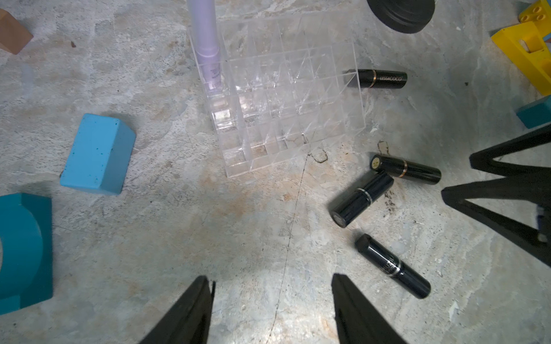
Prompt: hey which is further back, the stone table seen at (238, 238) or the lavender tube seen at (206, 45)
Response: The stone table.

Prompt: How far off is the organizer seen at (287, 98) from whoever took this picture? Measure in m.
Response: 0.228 m.

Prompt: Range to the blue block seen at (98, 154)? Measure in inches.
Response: 5.9 in.

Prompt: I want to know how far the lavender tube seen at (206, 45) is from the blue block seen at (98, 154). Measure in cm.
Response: 11.5 cm.

